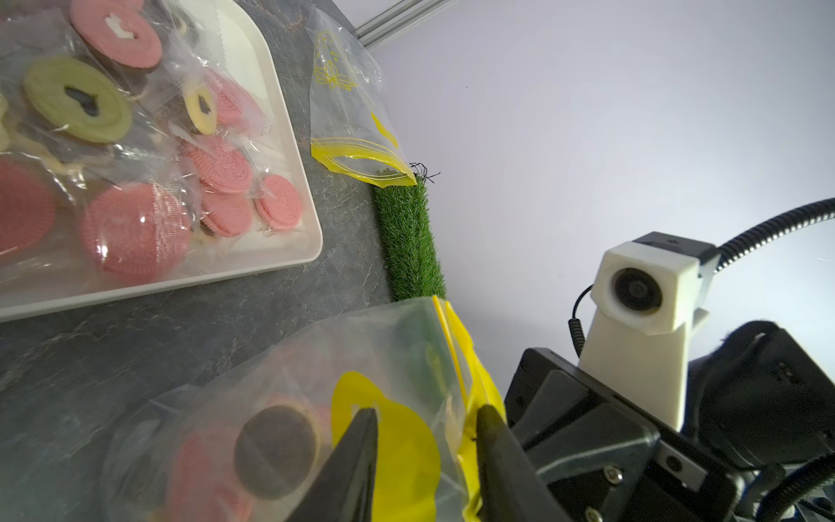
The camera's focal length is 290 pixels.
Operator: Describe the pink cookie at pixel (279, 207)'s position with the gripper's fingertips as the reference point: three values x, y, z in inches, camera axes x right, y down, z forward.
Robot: (-4.9, -3.6, 6.4)
